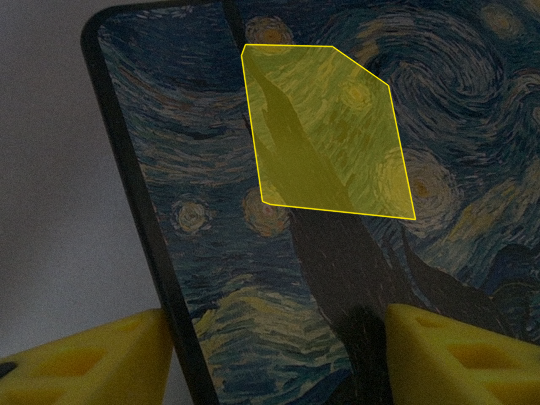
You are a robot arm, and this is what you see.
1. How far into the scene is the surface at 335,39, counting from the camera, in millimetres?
115
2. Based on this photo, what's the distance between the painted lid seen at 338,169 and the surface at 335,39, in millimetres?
50
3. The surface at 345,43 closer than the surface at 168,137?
No.
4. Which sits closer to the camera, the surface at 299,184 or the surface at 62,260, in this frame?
surface at 299,184
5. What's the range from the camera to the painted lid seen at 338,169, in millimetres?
99
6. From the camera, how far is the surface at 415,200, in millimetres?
103
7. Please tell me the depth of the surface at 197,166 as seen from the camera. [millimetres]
90
